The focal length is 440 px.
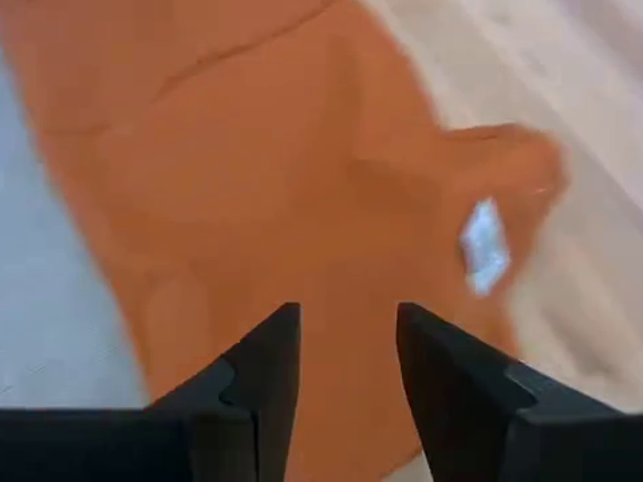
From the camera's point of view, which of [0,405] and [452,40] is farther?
[452,40]

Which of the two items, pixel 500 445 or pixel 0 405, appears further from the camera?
pixel 0 405

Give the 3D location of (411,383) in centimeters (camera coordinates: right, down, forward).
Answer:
(1.9, 3.1, 9.4)

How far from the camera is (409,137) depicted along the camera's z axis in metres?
0.256

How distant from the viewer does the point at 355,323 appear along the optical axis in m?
0.220

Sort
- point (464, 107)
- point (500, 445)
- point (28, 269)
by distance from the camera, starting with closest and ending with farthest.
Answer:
1. point (500, 445)
2. point (28, 269)
3. point (464, 107)

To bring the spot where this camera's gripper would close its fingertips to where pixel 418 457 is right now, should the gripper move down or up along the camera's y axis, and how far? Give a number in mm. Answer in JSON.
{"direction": "down", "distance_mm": 80}

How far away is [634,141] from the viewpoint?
0.255 m

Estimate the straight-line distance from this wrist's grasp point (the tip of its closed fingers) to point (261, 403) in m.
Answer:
0.052

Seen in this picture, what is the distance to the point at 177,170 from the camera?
252mm

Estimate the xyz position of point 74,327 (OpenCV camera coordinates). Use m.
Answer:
(-0.131, 0.046, 0.224)

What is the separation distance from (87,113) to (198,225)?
0.358ft

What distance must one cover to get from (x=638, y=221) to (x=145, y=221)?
0.269 metres

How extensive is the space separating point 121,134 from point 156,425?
26.3 centimetres

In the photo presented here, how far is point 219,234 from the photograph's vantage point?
238 mm

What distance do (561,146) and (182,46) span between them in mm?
239

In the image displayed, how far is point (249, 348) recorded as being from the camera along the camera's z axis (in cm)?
7.7

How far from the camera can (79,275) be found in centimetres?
23.4

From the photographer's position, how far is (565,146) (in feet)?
0.836

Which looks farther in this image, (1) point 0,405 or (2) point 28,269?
(2) point 28,269

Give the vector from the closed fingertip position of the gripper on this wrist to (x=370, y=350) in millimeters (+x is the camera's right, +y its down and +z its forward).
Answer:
(18, 35, 106)

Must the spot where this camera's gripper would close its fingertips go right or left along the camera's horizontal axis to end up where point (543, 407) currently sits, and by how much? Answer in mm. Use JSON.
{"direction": "right", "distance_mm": 24}

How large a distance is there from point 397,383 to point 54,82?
0.923ft

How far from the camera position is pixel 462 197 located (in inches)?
9.60

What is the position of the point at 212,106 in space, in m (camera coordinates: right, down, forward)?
(-0.067, -0.082, 0.263)

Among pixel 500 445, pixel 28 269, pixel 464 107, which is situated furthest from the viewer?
pixel 464 107
